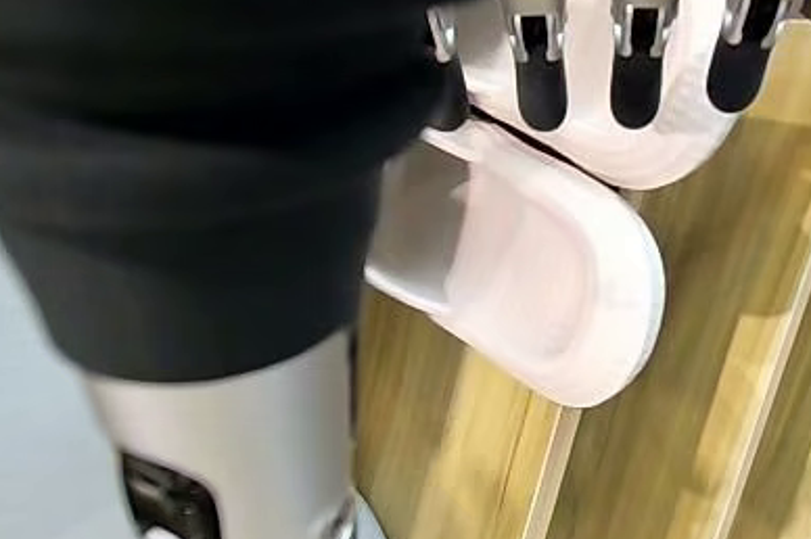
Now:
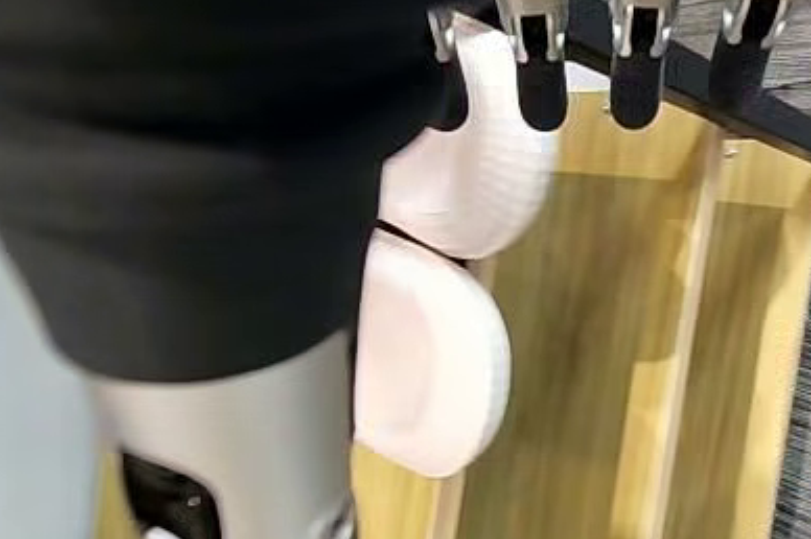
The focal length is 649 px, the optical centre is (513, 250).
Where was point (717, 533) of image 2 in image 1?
[782, 491]
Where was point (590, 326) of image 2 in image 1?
[697, 271]
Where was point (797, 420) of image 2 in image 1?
out of view
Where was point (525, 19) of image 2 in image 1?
on the gripper
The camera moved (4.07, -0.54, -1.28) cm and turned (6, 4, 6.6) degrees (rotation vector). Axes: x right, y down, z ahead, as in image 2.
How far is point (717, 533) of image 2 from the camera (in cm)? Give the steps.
Match in image 1: (782, 491)
Lens distortion: small
With the camera's turn undone = (782, 491) rotated by (-6, -4, -6.6) degrees = (770, 532)
Disparity in x = 770 − 717 = 53 px
Pixels from centre = 770 − 513 = 257 px
Depth = (focal length × move right − pixels from centre × move ahead) ÷ disparity = (649 × 4.07 − 257 × (-1.28)) ÷ 53 = (2641.43 − (-328.96)) ÷ 53 = 2970.39 ÷ 53 = 56.0 cm
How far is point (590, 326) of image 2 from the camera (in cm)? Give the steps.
Match in image 1: (697, 271)
Lens distortion: small
With the camera's turn undone = (697, 271) rotated by (-6, -4, -6.6) degrees = (655, 320)
Disparity in x = 655 − 590 = 65 px
Pixels from centre = 655 − 513 = 142 px
Depth = (focal length × move right − pixels from centre × move ahead) ÷ disparity = (649 × 4.07 − 142 × (-1.28)) ÷ 65 = (2641.43 − (-181.76)) ÷ 65 = 2823.19 ÷ 65 = 43.4 cm
